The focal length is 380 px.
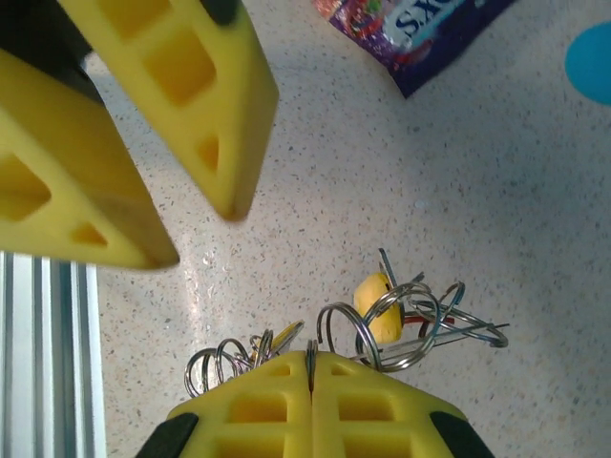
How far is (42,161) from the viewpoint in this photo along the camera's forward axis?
2.62 inches

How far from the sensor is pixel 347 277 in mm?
287

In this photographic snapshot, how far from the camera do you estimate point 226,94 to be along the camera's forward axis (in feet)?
0.22

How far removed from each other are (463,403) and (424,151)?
0.618 ft

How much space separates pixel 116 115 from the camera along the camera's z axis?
1.182 ft

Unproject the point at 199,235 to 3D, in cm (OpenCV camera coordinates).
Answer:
(-9.1, 0.2, 31.6)

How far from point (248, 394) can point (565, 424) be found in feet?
0.87

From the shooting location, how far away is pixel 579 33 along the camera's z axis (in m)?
0.30

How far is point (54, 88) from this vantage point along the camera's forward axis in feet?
0.29

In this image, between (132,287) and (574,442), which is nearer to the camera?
(574,442)

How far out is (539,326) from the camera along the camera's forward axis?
0.26m

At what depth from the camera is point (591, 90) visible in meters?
0.29

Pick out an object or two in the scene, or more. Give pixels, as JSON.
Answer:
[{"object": "yellow-headed key", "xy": [386, 327]}, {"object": "keyring", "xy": [410, 324]}]

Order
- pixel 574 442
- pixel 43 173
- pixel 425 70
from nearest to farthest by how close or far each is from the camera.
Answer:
pixel 43 173
pixel 574 442
pixel 425 70

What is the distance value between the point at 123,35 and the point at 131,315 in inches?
11.45

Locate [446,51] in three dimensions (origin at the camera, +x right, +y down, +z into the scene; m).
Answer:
(0.115, -0.150, 0.306)

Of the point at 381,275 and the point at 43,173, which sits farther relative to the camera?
the point at 381,275

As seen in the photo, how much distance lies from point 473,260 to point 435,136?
10.3cm
